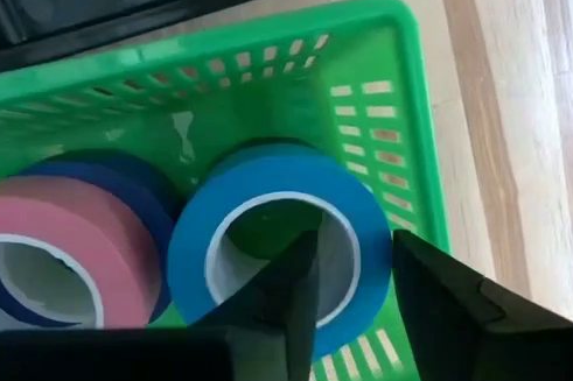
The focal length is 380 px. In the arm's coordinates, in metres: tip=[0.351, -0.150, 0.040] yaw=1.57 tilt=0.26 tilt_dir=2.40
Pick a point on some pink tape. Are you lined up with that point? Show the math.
Pink tape: at (30, 232)
Spot straight below the gripper: (360, 245)
Error right in the picture ≈ -0.081 m
Error up in the picture ≈ 0.010 m
Picture right, in the arm's axes = (cos(yaw), sin(yaw)) = (cos(1.57), sin(1.57)) = (0.001, 1.000)
Picture up, in the arm's axes = (-sin(yaw), cos(yaw)) = (-1.000, 0.001)
Move = error right * picture right + error up * picture up = -0.081 * (0.001, 1.000) + 0.010 * (-1.000, 0.001) = (-0.010, -0.081) m
New position = tip + move = (0.351, -0.150) + (-0.010, -0.081) = (0.341, -0.231) m
Distance to move = sqrt((-0.010)^2 + (-0.081)^2) = 0.082 m
Lined up (within 0.02 m)? 0.082 >= 0.02, so no
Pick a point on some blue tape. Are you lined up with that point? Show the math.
Blue tape: at (277, 232)
Spot straight below the gripper: (360, 245)
Error right in the picture ≈ -0.021 m
Error up in the picture ≈ -0.008 m (as if seen from straight overhead; perspective puts the point's pixel above the landing spot)
Picture right, in the arm's axes = (cos(yaw), sin(yaw)) = (cos(1.57), sin(1.57)) = (0.001, 1.000)
Picture up, in the arm's axes = (-sin(yaw), cos(yaw)) = (-1.000, 0.001)
Move = error right * picture right + error up * picture up = -0.021 * (0.001, 1.000) + (-0.008) * (-1.000, 0.001) = (0.008, -0.021) m
New position = tip + move = (0.351, -0.150) + (0.008, -0.021) = (0.359, -0.171) m
Distance to move = sqrt(0.008^2 + (-0.021)^2) = 0.022 m
Lined up (within 0.02 m)? 0.022 >= 0.02, so no
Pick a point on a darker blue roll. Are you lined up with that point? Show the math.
Darker blue roll: at (135, 191)
Spot straight below the gripper: (360, 245)
Error right in the picture ≈ -0.063 m
Error up in the picture ≈ 0.015 m
Picture right, in the arm's axes = (cos(yaw), sin(yaw)) = (cos(1.57), sin(1.57)) = (0.001, 1.000)
Picture up, in the arm's axes = (-sin(yaw), cos(yaw)) = (-1.000, 0.001)
Move = error right * picture right + error up * picture up = -0.063 * (0.001, 1.000) + 0.015 * (-1.000, 0.001) = (-0.015, -0.063) m
New position = tip + move = (0.351, -0.150) + (-0.015, -0.063) = (0.336, -0.213) m
Distance to move = sqrt((-0.015)^2 + (-0.063)^2) = 0.065 m
Lined up (within 0.02 m)? 0.065 >= 0.02, so no
